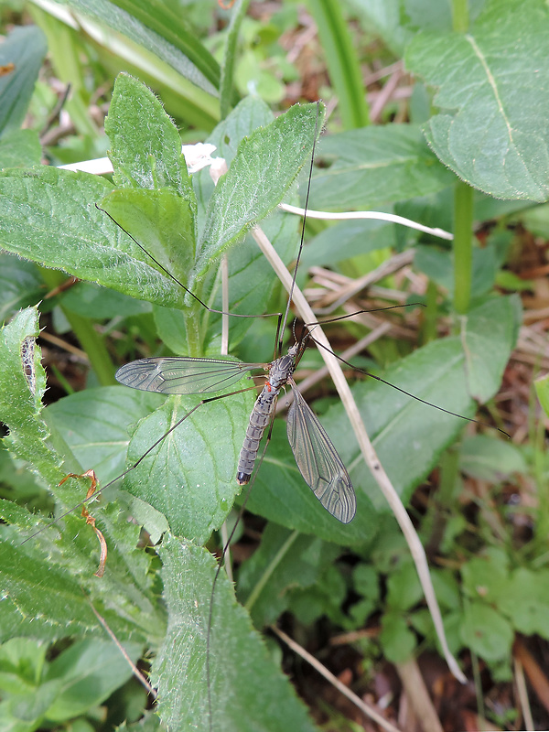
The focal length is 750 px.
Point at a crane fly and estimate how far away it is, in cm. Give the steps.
Pixel: (299, 417)
Edge pixels: (140, 359), (354, 494)
Size in the image = √((354 − 140)² + (494 − 359)²) = 253 px
Physical size ≈ 3.1 cm
Distance = focal length × physical size / size in the image = 750 × 3.1 / 253 = 9.2 cm
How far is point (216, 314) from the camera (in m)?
0.093
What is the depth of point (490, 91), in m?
0.090
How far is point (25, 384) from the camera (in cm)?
8.0
